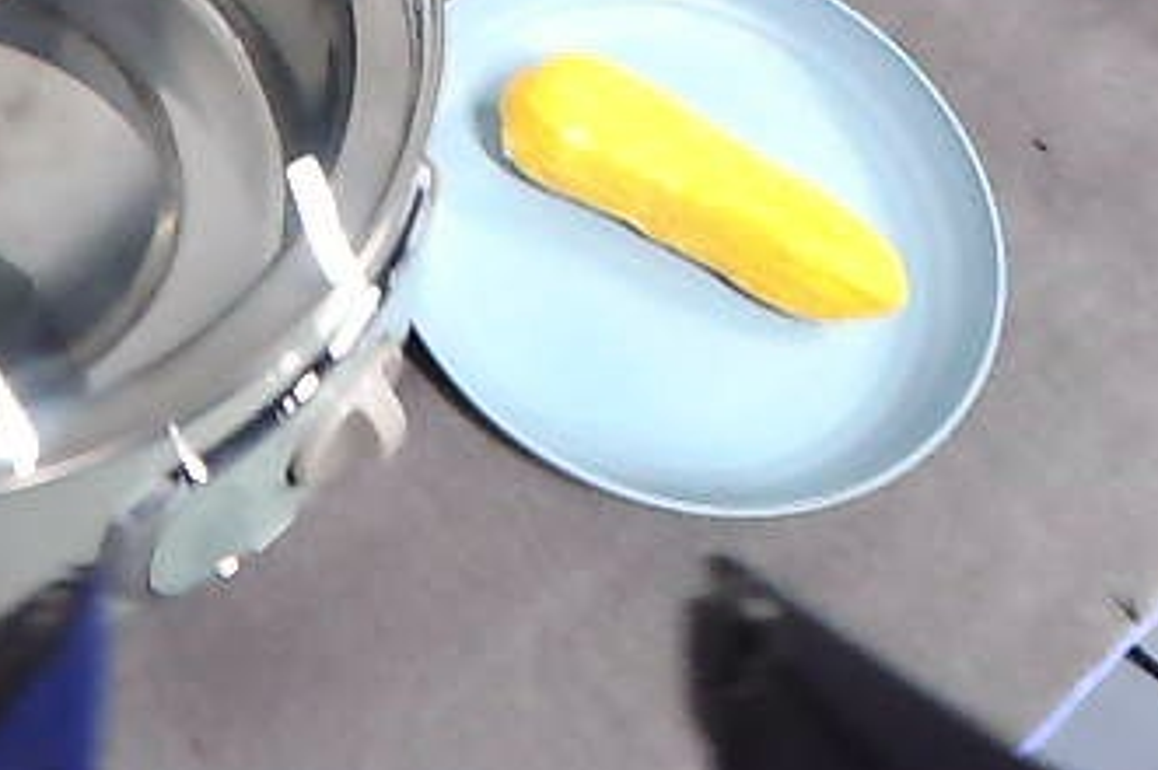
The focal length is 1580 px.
Planning a pinch grasp: is the yellow corn seen at <589, 131> narrower than the 2 cm finger gap?

no

Please tell me how long the yellow corn seen at <589, 131> is. (Unit: centimetres) Answer in a sentence.

It comes to about 13.5 cm.

